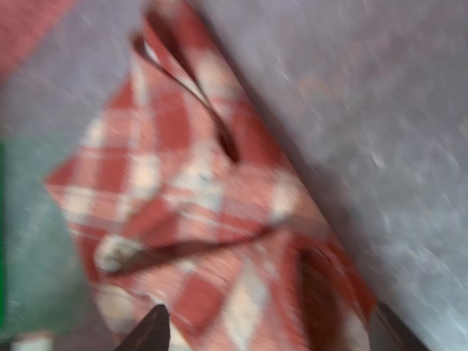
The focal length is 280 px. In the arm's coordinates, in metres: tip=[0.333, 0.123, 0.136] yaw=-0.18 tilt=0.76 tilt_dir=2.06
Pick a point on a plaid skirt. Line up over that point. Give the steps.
Plaid skirt: pixel (200, 199)
Where the gripper would land: (347, 253)
Gap right in the picture ~ -0.129 m
Gap up in the picture ~ 0.034 m
Picture right, in the arm's axes = (cos(yaw), sin(yaw)) = (cos(-0.18), sin(-0.18)) = (0.984, -0.179)
Picture up, in the arm's axes = (-sin(yaw), cos(yaw)) = (0.179, 0.984)
Move = gap right * picture right + gap up * picture up = -0.129 * (0.984, -0.179) + 0.034 * (0.179, 0.984) = (-0.121, 0.057) m
Target = tip + move = (0.333, 0.123) + (-0.121, 0.057) = (0.212, 0.180) m
Length of the move = sqrt((-0.121)**2 + 0.057**2) = 0.134 m
Lined up before the move (within 0.02 m)? 0.134 >= 0.02, so no
